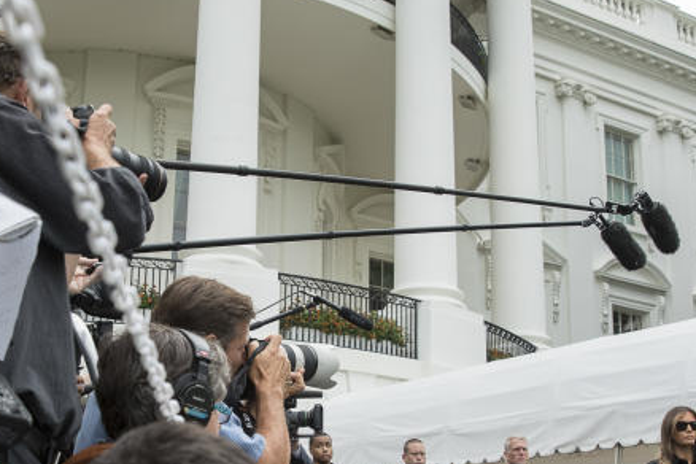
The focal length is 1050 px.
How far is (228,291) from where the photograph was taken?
2.90 meters

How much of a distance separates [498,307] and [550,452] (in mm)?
9235

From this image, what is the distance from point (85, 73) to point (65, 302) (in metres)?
16.2

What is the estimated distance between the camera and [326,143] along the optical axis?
20.5 meters

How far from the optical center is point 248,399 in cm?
307

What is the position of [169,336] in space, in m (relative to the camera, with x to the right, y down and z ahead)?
(-0.41, 0.24, 2.36)

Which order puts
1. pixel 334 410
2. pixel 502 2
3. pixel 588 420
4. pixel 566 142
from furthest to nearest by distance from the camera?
1. pixel 566 142
2. pixel 502 2
3. pixel 334 410
4. pixel 588 420

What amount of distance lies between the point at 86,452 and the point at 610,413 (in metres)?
7.87

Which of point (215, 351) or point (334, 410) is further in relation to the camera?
point (334, 410)

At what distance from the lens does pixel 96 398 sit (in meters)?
2.37

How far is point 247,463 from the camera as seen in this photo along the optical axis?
1260mm

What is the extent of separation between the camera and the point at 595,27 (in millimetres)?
25146

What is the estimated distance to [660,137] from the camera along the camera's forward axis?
26.0 meters

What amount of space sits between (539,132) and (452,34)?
5.58 meters

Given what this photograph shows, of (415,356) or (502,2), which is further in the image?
(502,2)

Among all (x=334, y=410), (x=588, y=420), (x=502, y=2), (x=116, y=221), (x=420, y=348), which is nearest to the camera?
(x=116, y=221)

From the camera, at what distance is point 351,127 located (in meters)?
20.6

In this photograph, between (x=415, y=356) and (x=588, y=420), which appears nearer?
(x=588, y=420)

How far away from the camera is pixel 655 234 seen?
547 centimetres

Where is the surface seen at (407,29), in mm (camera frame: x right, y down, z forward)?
(890, -3071, 16465)

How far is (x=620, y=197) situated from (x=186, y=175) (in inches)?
489

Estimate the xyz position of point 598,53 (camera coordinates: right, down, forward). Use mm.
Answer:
(5839, -4148, 25537)

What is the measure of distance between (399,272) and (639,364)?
7.35 m
